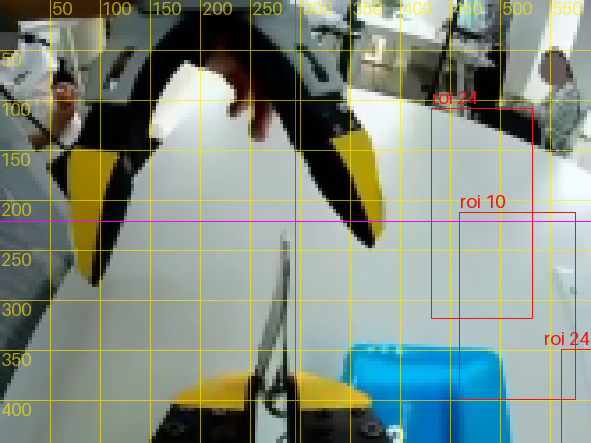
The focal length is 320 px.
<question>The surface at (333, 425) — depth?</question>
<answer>Its depth is about 7.3 cm.</answer>
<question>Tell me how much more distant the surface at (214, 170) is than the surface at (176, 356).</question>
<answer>Looks like 17.0 cm.</answer>
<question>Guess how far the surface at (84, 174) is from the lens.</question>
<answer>Approximately 10.4 cm.</answer>
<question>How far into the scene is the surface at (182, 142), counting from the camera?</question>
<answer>42.2 cm.</answer>
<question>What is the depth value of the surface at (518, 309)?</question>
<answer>The depth is 28.7 cm.</answer>
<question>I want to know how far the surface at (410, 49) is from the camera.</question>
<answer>Depth: 240.2 cm.</answer>
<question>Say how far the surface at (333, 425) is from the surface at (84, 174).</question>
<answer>I get 12.0 cm.</answer>
